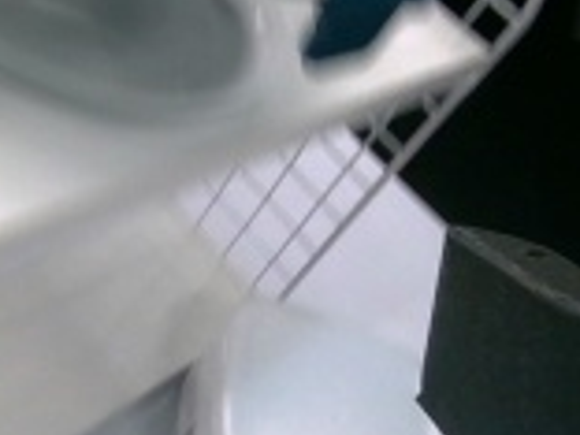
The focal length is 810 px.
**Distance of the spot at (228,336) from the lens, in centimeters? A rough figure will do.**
37

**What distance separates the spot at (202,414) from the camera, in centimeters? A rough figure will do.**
35

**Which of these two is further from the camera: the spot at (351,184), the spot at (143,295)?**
spot at (351,184)

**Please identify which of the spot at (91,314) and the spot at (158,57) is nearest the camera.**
spot at (158,57)

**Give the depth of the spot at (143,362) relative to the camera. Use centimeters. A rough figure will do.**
40

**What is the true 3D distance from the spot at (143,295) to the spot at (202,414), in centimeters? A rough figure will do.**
10

